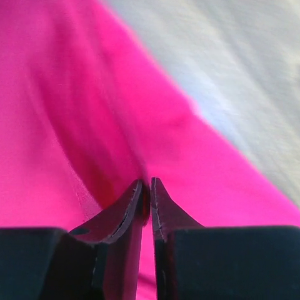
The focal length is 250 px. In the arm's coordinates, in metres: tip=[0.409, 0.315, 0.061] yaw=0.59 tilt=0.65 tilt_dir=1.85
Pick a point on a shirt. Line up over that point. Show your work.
Shirt: pixel (36, 125)
Spot straight below the gripper: (142, 174)
Offset right in the image ~ -0.062 m
Offset up in the image ~ 0.035 m
Image right, in the arm's axes = (cos(yaw), sin(yaw)) = (cos(0.59), sin(0.59)) = (0.831, 0.556)
Image up, in the arm's axes = (-sin(yaw), cos(yaw)) = (-0.556, 0.831)
Move = offset right * image right + offset up * image up = -0.062 * (0.831, 0.556) + 0.035 * (-0.556, 0.831) = (-0.071, -0.005) m
Target = tip + move = (0.409, 0.315) + (-0.071, -0.005) = (0.338, 0.310) m
Length of the move = sqrt((-0.071)**2 + (-0.005)**2) = 0.071 m
Lined up before moving (within 0.02 m)? 0.071 >= 0.02, so no
